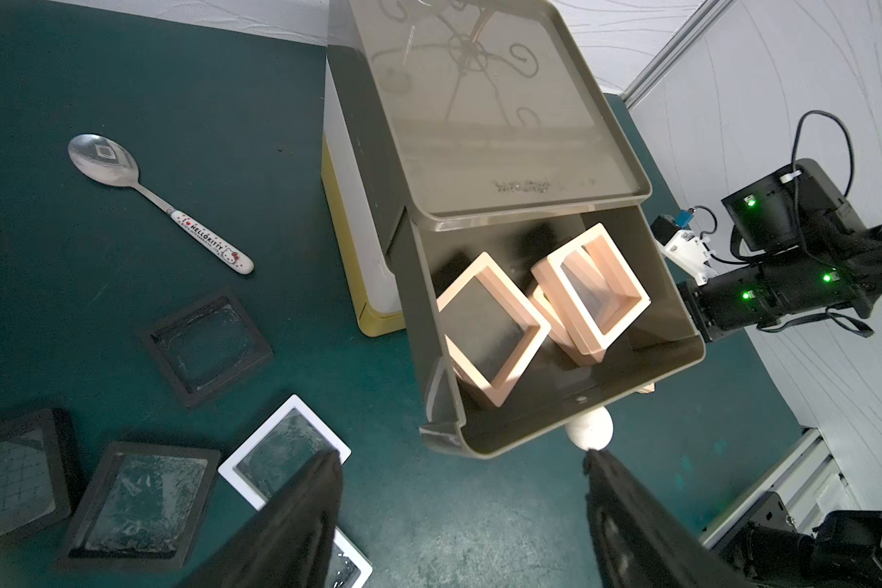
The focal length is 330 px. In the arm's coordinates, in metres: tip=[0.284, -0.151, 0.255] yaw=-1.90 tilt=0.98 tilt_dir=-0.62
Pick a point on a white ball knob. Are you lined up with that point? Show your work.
White ball knob: at (591, 427)
Spot straight below the gripper: (359, 460)
Offset right in the picture ≈ 0.110 m
Offset up in the picture ≈ 0.018 m
Picture right, in the arm's axes = (cos(yaw), sin(yaw)) = (cos(-1.90), sin(-1.90)) = (-0.323, -0.946)
Picture up, in the arm's axes = (-sin(yaw), cos(yaw)) = (0.946, -0.323)
Move = offset right × picture right + offset up × picture up = 0.110 × (-0.323, -0.946) + 0.018 × (0.946, -0.323) = (-0.019, -0.110) m
Goal = tip + move = (0.284, -0.151) + (-0.019, -0.110) = (0.265, -0.261) m
Distance to move = √((-0.019)² + (-0.110)²) = 0.112 m
Lined up (within 0.02 m)? 0.112 ≥ 0.02, so no
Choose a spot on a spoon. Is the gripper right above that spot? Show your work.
Spoon: at (101, 158)
Spot straight below the gripper: (359, 460)
Offset right in the picture ≈ -0.249 m
Offset up in the picture ≈ 0.221 m
Picture right, in the arm's axes = (cos(yaw), sin(yaw)) = (cos(-1.90), sin(-1.90)) = (-0.323, -0.946)
Picture up, in the arm's axes = (-sin(yaw), cos(yaw)) = (0.946, -0.323)
Move = offset right × picture right + offset up × picture up = -0.249 × (-0.323, -0.946) + 0.221 × (0.946, -0.323) = (0.289, 0.164) m
Goal = tip + move = (0.284, -0.151) + (0.289, 0.164) = (0.573, 0.013) m
Distance to move = √(0.289² + 0.164²) = 0.332 m
Lined up (within 0.02 m)? 0.332 ≥ 0.02, so no
